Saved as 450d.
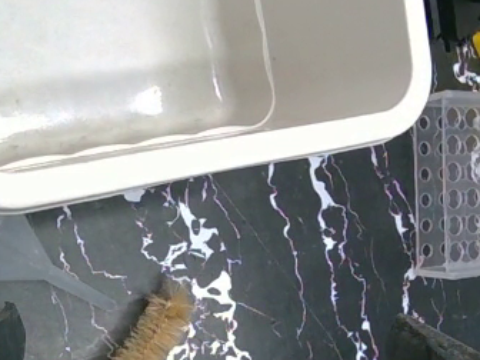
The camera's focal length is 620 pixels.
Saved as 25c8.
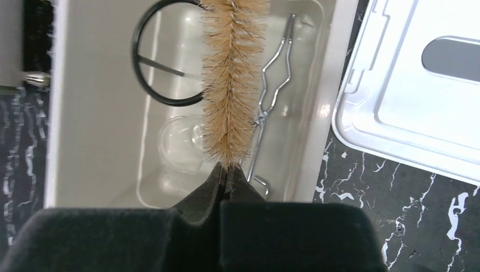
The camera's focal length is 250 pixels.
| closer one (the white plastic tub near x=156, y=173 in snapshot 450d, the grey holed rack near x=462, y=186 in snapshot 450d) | the white plastic tub |
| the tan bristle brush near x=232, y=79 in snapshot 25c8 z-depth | 10.6 centimeters |
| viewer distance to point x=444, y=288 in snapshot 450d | 48.5 centimeters |
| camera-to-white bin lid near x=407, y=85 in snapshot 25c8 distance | 24.2 centimeters |
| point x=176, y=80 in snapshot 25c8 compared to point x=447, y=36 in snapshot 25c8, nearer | point x=447, y=36 in snapshot 25c8 |
